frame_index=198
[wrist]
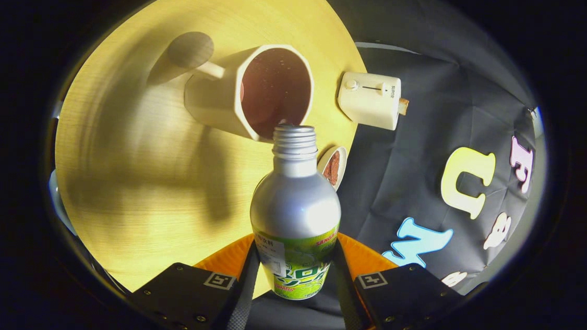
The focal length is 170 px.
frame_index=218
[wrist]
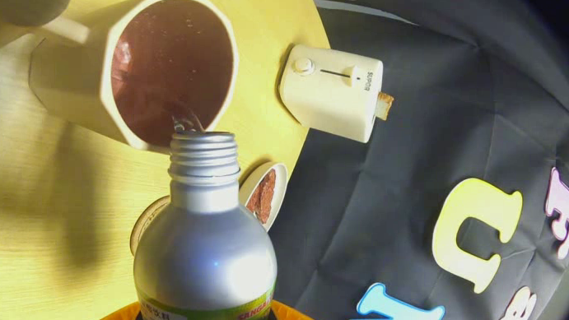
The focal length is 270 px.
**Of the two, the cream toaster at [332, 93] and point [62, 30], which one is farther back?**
cream toaster at [332, 93]

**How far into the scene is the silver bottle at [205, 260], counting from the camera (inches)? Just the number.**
3.3

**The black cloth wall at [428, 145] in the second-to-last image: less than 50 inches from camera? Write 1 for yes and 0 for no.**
1

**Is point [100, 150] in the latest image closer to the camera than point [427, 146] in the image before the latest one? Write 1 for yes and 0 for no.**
1

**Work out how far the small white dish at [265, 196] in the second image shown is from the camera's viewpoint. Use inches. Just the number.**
20.1

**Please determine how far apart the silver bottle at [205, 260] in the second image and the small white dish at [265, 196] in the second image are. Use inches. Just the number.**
16.9

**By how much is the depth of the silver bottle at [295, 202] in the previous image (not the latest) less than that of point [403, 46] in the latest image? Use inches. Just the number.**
28.1

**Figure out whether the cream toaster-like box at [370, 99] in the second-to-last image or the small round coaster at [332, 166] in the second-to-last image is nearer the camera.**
cream toaster-like box

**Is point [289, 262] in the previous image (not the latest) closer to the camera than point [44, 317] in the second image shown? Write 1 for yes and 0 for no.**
1

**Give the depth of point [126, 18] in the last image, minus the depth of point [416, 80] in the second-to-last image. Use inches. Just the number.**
-19.6

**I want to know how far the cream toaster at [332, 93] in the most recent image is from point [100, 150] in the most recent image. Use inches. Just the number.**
13.3

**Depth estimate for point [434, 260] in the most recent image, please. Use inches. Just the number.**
24.0

